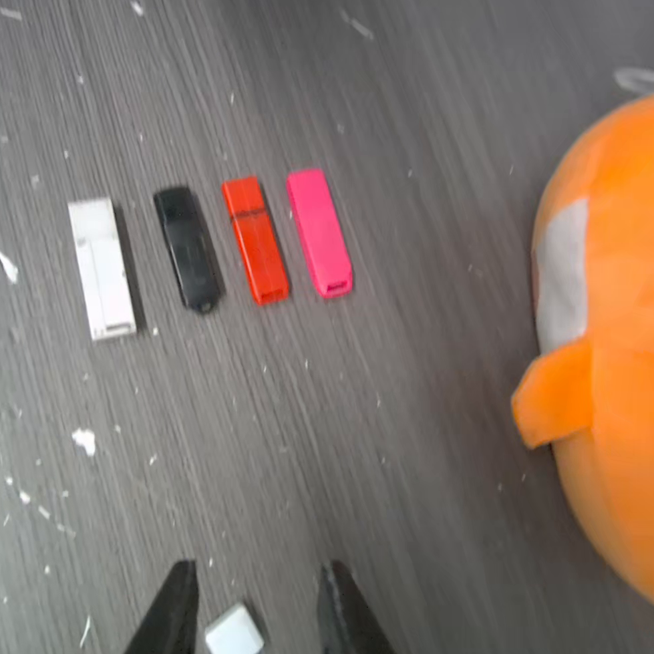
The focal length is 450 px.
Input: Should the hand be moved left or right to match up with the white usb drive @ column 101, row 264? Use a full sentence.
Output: Relative to my fingers, the white usb drive @ column 101, row 264 is on my left.
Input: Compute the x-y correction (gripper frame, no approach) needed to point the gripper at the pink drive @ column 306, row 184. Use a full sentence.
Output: The sideways and vertical offset from the gripper's axis to the pink drive @ column 306, row 184 is 17 mm right and 49 mm up.
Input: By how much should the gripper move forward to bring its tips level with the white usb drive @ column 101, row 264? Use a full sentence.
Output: The along-axis distance from the fingertips to the white usb drive @ column 101, row 264 works out to 116 mm.
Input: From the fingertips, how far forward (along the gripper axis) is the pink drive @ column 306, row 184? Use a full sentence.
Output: The forward offset of the pink drive @ column 306, row 184 from the gripper's fingertips along the gripper's axis is 158 mm.
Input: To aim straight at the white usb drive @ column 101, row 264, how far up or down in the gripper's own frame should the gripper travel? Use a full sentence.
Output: On the wrist cam picture, the white usb drive @ column 101, row 264 is away from where the fingers aim, vertically, by 25 mm up.
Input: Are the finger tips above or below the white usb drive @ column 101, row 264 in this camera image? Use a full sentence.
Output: The finger tips appear below the white usb drive @ column 101, row 264 in the camera image.
